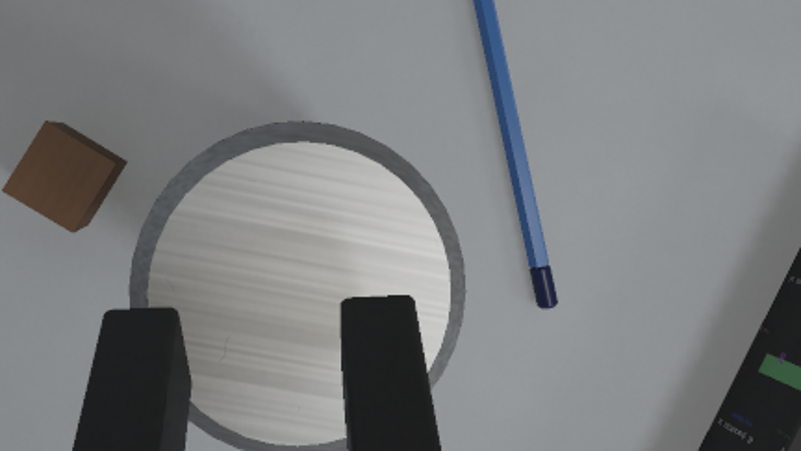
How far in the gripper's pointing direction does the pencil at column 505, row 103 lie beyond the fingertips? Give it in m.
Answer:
0.134
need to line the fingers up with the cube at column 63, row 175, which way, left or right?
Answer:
left
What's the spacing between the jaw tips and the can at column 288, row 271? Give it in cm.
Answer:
1.7
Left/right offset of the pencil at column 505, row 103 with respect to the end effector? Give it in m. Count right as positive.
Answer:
0.077
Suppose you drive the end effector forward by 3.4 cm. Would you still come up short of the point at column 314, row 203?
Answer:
No
